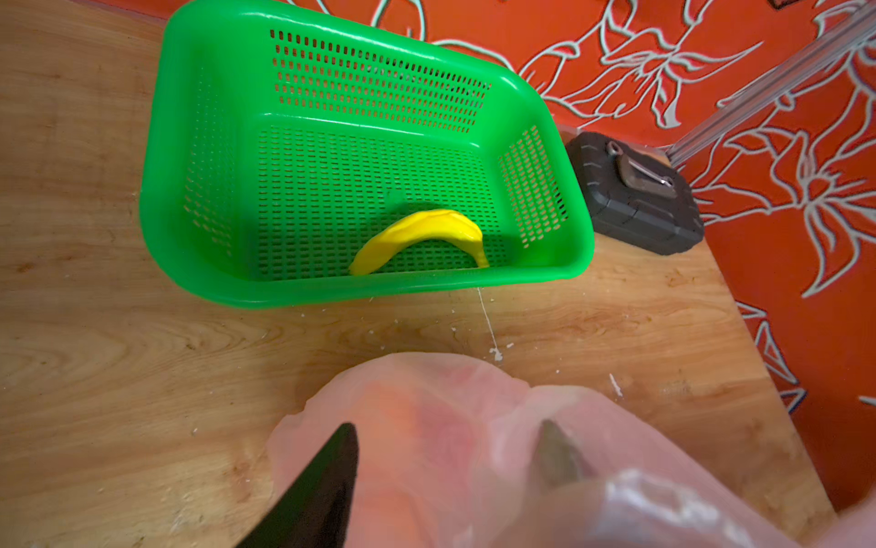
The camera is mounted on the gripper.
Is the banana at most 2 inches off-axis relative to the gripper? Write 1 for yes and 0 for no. 1
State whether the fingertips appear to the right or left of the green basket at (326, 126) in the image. Right.
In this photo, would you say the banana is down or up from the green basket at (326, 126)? Down.
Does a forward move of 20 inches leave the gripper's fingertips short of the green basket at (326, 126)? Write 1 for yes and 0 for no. 0
